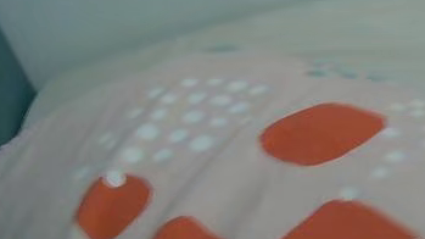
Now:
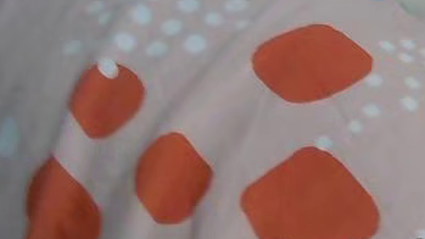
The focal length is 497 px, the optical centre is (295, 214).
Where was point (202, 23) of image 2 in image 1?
[207, 127]
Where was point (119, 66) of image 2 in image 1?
[126, 175]
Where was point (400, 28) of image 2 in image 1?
[407, 96]
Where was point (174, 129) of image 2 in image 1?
[182, 214]
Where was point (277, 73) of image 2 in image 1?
[286, 146]
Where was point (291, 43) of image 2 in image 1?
[298, 121]
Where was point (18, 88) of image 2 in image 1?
[28, 220]
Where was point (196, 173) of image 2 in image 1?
out of view
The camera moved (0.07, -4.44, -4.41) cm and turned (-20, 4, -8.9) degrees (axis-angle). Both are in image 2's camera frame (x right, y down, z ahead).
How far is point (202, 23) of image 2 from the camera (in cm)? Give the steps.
Match in image 1: (207, 127)
Lens distortion: small
Corrected for the turn = (207, 127) rotated by (20, -4, 8.9) degrees = (187, -93)
Shift in y = -93 − 23 = -116 px
Pixels from centre = -93 − 214 = -307 px
Depth = (focal length × move down − pixels from centre × move ahead) ÷ shift = (497 × (-4.44) − (-307) × (-4.41)) ÷ (-116) = (-2206.68 − 1353.87) ÷ (-116) = -3560.55 ÷ (-116) = 30.7 cm
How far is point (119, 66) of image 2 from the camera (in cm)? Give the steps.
Match in image 1: (126, 175)
Lens distortion: small
Corrected for the turn = (126, 175) rotated by (20, -4, 8.9) degrees = (89, -49)
Shift in y = -49 − 66 = -115 px
Pixels from centre = -49 − 214 = -263 px
Depth = (focal length × move down − pixels from centre × move ahead) ÷ shift = (497 × (-4.44) − (-263) × (-4.41)) ÷ (-115) = (-2206.68 − 1159.83) ÷ (-115) = -3366.51 ÷ (-115) = 29.3 cm
